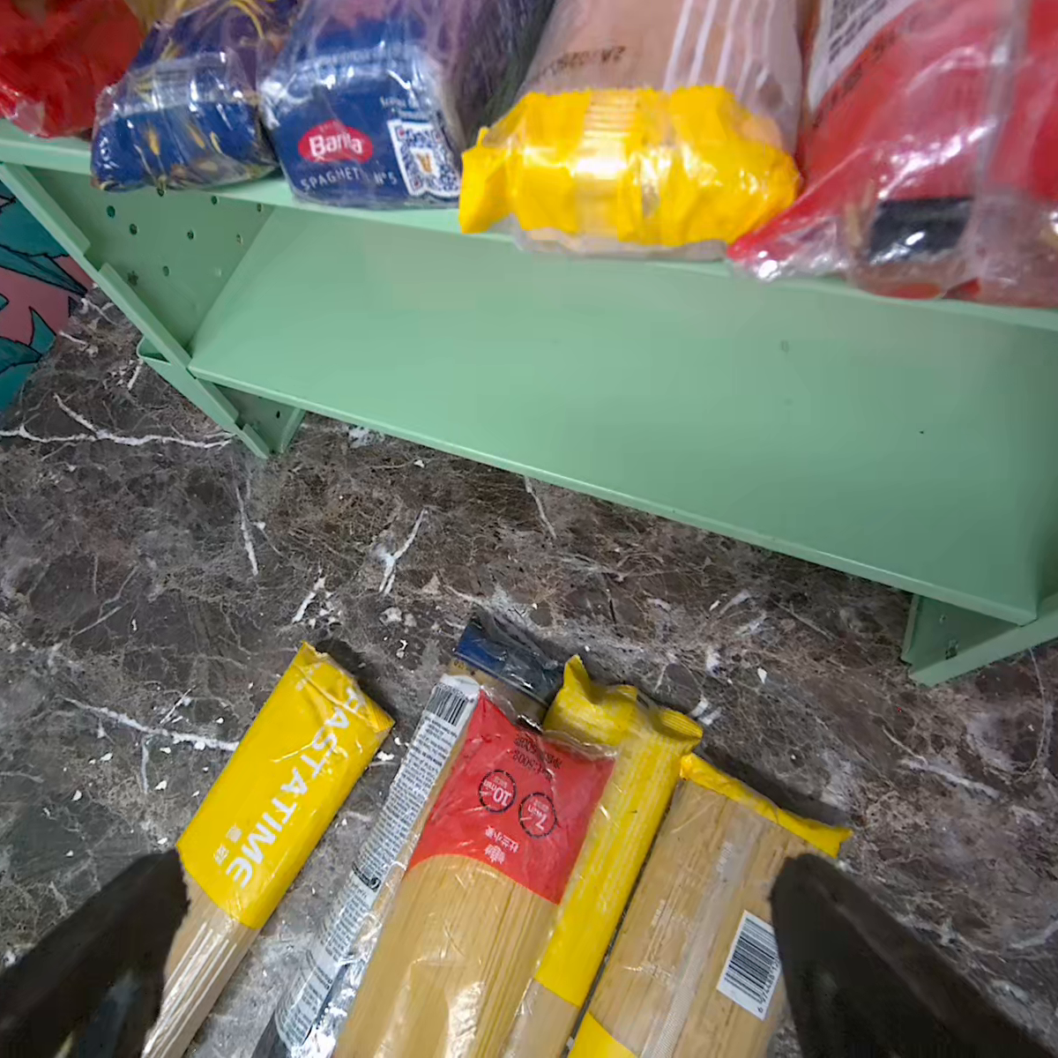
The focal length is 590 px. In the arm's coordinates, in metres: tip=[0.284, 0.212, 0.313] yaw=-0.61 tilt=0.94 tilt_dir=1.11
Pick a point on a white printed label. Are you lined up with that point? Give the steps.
White printed label: at (748, 982)
Going straight down, the gripper lands at: (567, 869)
Gap right in the image ≈ 0.085 m
Gap up in the image ≈ -0.049 m
Image right, in the arm's axes = (cos(yaw), sin(yaw)) = (cos(-0.61), sin(-0.61)) = (0.820, -0.573)
Image up, in the arm's axes = (-sin(yaw), cos(yaw)) = (0.573, 0.820)
Move = gap right × image right + gap up × image up = 0.085 × (0.820, -0.573) + (-0.049) × (0.573, 0.820) = (0.042, -0.089) m
New position = tip + move = (0.284, 0.212) + (0.042, -0.089) = (0.326, 0.123) m
Length of the move = √(0.042² + (-0.089)²) = 0.098 m
Lined up (within 0.02 m)? 0.098 ≥ 0.02, so no
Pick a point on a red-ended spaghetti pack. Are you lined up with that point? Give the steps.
Red-ended spaghetti pack: at (989, 145)
Going straight down, the gripper lands at: (567, 869)
Gap right in the image ≈ 0.100 m
Gap up in the image ≈ 0.109 m
Image right, in the arm's axes = (cos(yaw), sin(yaw)) = (cos(-0.61), sin(-0.61)) = (0.820, -0.573)
Image up, in the arm's axes = (-sin(yaw), cos(yaw)) = (0.573, 0.820)
Move = gap right × image right + gap up × image up = 0.100 × (0.820, -0.573) + 0.109 × (0.573, 0.820) = (0.144, 0.032) m
New position = tip + move = (0.284, 0.212) + (0.144, 0.032) = (0.428, 0.244) m
Length of the move = √(0.144² + 0.032²) = 0.148 m
Lined up (within 0.02 m)? 0.148 ≥ 0.02, so no
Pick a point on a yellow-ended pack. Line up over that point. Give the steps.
Yellow-ended pack: at (301, 758)
Going straight down, the gripper lands at: (567, 869)
Gap right in the image ≈ -0.168 m
Gap up in the image ≈ 0.061 m
Image right, in the arm's axes = (cos(yaw), sin(yaw)) = (cos(-0.61), sin(-0.61)) = (0.820, -0.573)
Image up, in the arm's axes = (-sin(yaw), cos(yaw)) = (0.573, 0.820)
Move = gap right × image right + gap up × image up = -0.168 × (0.820, -0.573) + 0.061 × (0.573, 0.820) = (-0.103, 0.146) m
New position = tip + move = (0.284, 0.212) + (-0.103, 0.146) = (0.181, 0.358) m
Length of the move = √((-0.103)² + 0.146²) = 0.179 m
Lined up to begin with (within 0.02 m)? 0.179 ≥ 0.02, so no
